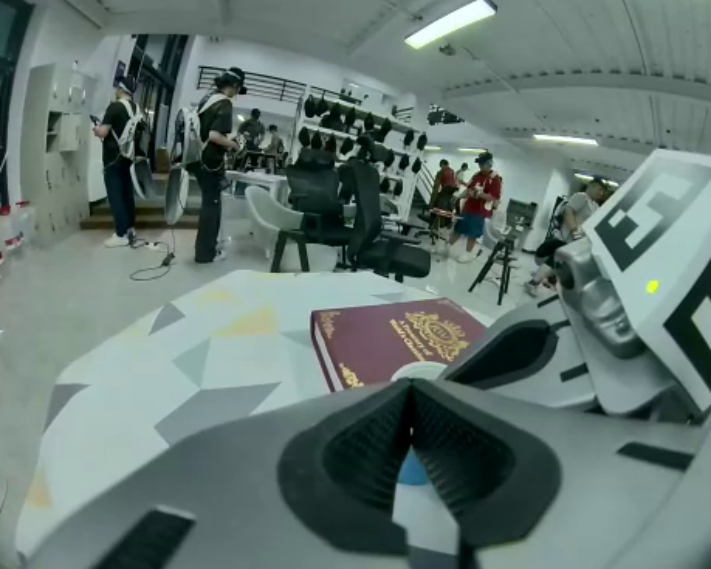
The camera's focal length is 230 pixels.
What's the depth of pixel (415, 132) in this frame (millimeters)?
3047 mm
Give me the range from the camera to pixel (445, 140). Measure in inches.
162.7 in
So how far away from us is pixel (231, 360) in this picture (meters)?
0.258 m
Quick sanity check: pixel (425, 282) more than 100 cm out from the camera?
Yes
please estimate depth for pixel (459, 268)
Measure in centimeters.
289.9 cm
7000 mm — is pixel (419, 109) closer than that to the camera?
Yes
